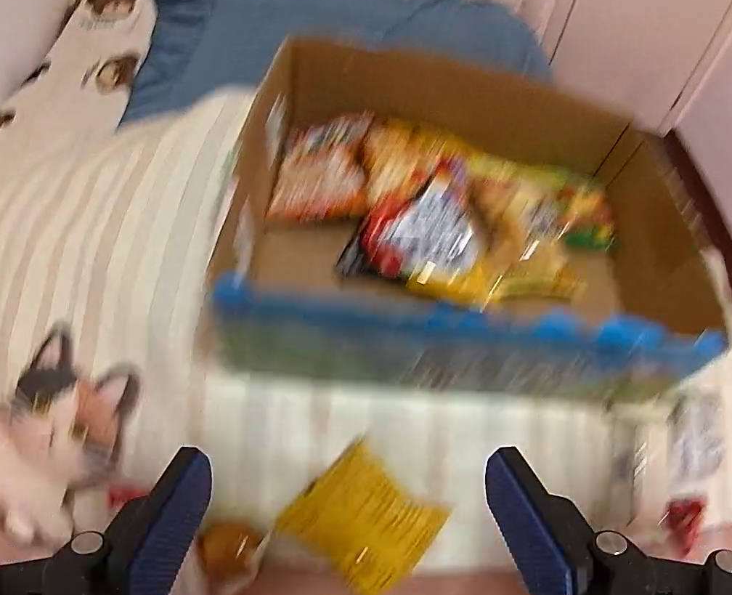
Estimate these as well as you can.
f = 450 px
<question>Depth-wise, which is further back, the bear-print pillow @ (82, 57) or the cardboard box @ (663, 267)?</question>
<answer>The bear-print pillow, it's more distant.</answer>
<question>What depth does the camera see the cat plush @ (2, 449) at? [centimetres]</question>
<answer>It's about 23.0 centimetres away.</answer>
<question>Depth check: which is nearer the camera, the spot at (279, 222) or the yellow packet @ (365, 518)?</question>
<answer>It's the yellow packet @ (365, 518).</answer>
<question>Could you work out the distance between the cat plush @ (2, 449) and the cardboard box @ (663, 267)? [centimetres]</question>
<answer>Roughly 53.0 centimetres in a straight line.</answer>
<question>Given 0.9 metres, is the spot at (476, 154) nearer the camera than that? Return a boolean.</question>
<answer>True</answer>
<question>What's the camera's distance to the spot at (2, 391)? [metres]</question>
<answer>Maybe 0.244 metres.</answer>
